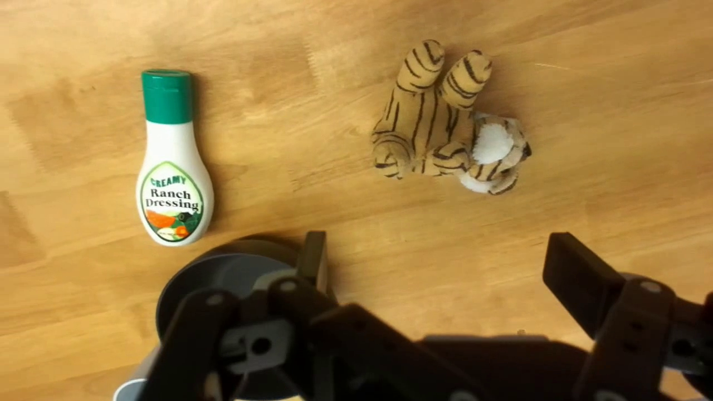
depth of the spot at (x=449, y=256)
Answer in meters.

approximately 0.414 m

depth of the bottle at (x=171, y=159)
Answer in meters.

approximately 0.338 m

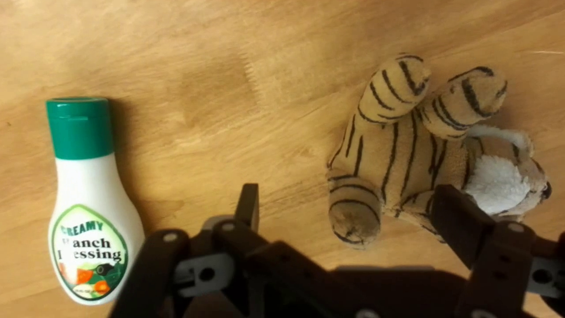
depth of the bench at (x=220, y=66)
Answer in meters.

approximately 0.224 m

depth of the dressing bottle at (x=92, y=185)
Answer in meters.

approximately 0.220 m

